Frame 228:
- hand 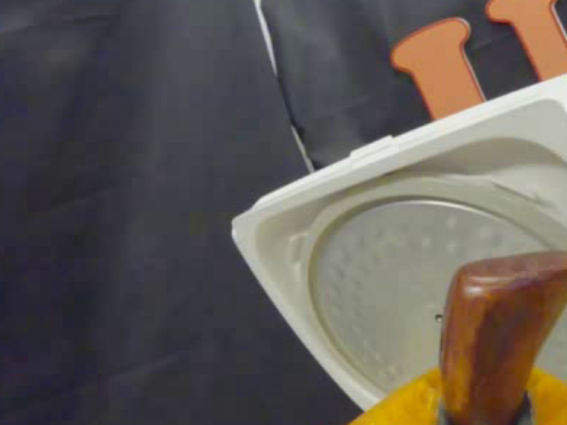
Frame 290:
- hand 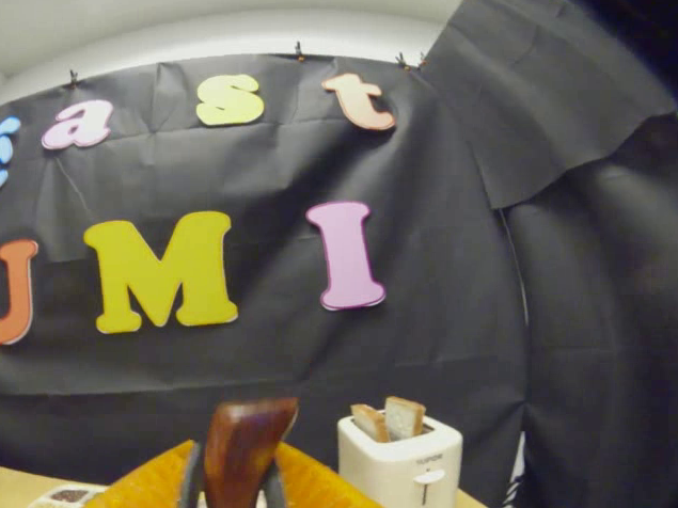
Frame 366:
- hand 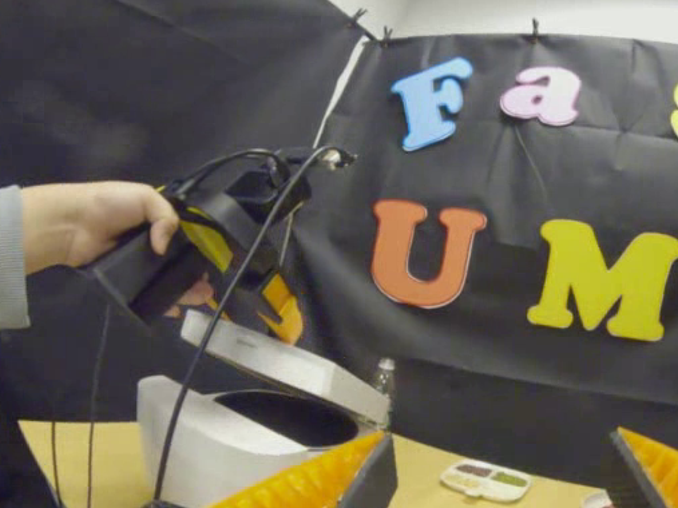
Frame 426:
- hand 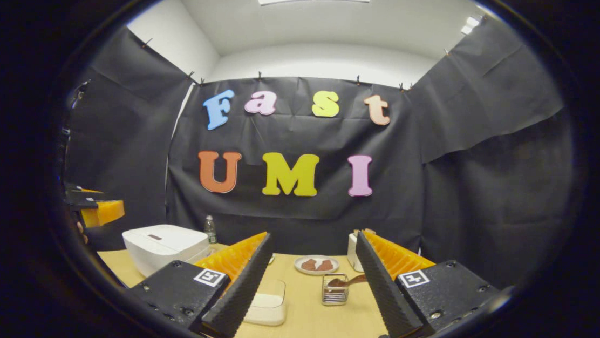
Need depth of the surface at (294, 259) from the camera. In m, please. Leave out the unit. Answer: 0.768
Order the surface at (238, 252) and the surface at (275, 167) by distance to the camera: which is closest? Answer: surface at (238, 252)
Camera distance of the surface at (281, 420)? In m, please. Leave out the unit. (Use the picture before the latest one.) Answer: 0.608
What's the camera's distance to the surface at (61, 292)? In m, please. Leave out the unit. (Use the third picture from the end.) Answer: 0.619
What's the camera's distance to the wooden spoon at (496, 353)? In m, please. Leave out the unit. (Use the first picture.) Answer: 0.089
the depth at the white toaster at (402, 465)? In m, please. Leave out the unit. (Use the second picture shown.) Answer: 0.306
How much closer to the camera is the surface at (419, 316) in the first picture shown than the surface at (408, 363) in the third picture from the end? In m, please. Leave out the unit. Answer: 0.623
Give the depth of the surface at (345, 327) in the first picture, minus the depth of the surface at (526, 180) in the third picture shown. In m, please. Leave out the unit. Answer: -0.773
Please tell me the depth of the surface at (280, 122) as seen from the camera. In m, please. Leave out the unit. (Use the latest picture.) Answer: 1.150
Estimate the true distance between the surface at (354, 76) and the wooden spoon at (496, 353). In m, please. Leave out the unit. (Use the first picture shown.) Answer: 0.840
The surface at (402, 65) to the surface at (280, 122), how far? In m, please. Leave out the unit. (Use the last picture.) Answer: 1.861
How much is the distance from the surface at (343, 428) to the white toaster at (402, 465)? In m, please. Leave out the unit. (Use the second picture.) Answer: 0.163
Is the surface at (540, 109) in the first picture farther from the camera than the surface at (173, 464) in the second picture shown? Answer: Yes
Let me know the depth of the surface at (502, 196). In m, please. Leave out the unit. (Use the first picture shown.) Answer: 0.153
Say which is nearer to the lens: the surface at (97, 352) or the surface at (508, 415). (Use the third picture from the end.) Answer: surface at (97, 352)
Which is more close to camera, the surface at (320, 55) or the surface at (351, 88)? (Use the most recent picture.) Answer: surface at (351, 88)
